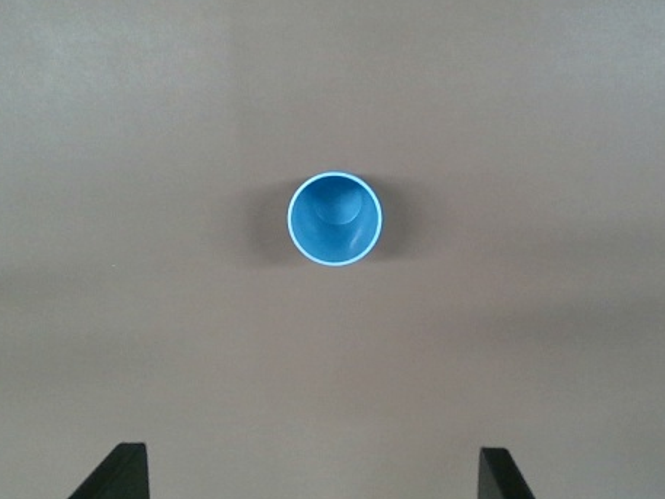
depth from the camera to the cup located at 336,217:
57.1 cm
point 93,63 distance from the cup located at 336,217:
27.7 cm
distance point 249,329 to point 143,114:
24.4 cm
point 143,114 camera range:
55.8 cm
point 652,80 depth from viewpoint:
53.1 cm
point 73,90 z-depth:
55.6 cm
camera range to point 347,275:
59.0 cm
